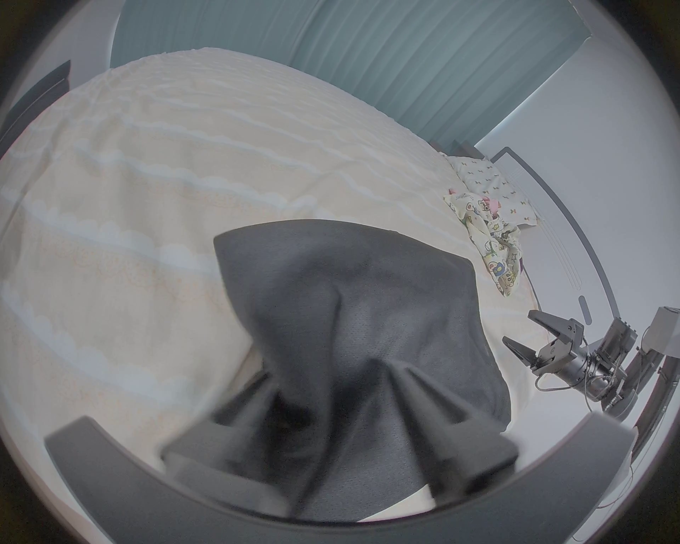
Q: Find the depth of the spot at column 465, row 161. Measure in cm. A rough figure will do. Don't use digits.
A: One hundred one centimetres.
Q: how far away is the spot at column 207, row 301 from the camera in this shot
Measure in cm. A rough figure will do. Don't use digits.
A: Nine centimetres.
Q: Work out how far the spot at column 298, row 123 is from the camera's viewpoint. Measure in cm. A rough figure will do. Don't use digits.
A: Twenty-five centimetres.
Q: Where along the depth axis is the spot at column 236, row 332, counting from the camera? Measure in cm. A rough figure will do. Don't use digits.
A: Nine centimetres.
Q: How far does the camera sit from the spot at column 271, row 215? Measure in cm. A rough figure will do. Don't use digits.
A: Fourteen centimetres.
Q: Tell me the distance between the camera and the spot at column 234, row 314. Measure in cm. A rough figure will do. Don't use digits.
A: Ten centimetres.
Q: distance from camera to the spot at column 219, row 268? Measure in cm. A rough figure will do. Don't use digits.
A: Ten centimetres.
